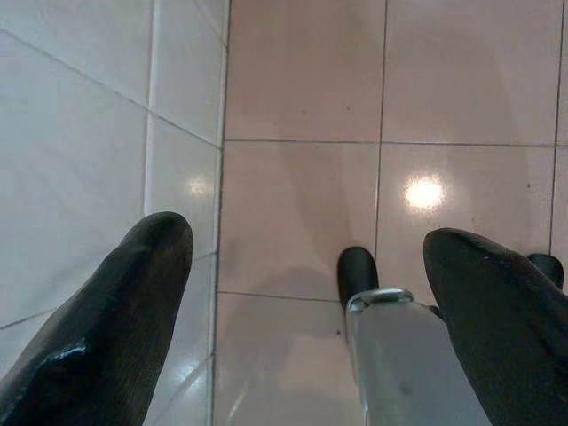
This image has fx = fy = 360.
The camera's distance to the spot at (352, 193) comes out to 647 mm.
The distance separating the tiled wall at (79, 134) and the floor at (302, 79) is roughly 438 mm.
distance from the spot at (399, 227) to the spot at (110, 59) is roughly 500 mm
